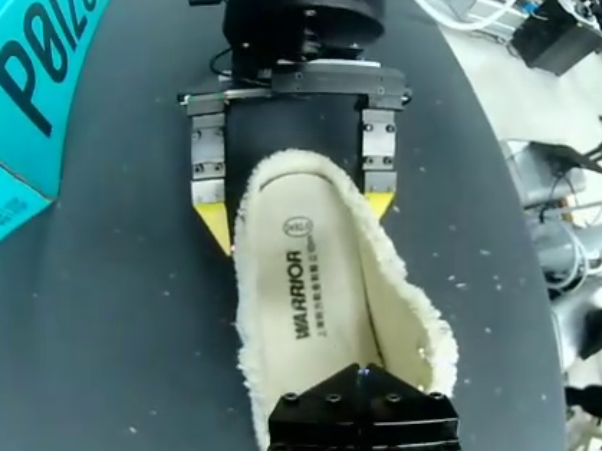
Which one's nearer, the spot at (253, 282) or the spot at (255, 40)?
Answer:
spot at (255, 40)
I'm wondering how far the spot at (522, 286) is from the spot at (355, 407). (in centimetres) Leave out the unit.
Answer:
23.2
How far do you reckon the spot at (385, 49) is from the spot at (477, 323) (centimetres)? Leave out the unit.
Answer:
27.9
